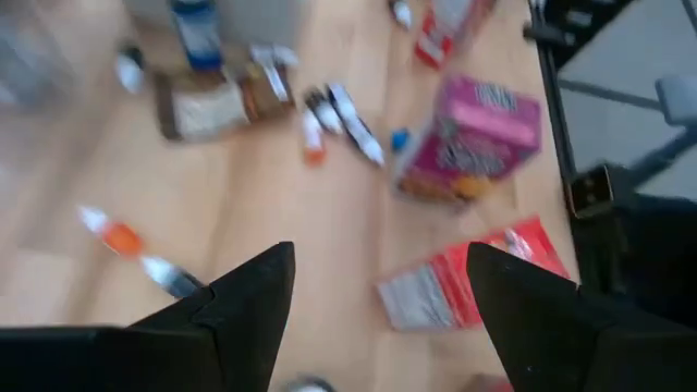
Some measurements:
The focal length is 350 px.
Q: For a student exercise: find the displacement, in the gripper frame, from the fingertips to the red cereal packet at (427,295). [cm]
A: right 3.4 cm, down 6.8 cm, forward 7.8 cm
